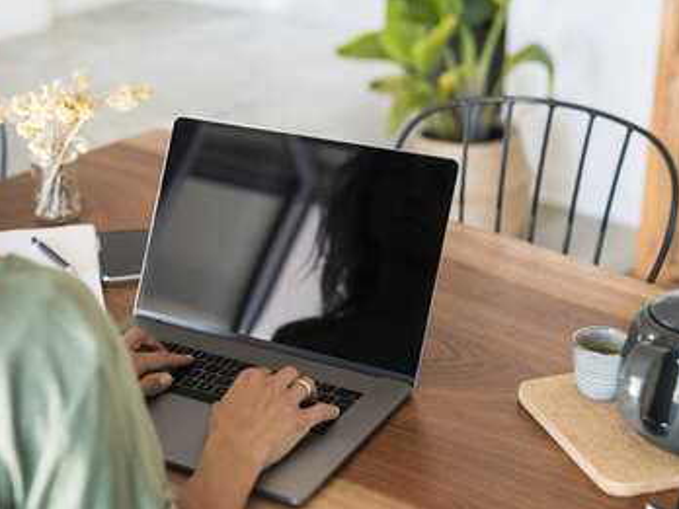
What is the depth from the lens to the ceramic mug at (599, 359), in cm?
114.6
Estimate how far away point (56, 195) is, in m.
1.670
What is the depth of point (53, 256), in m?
1.497
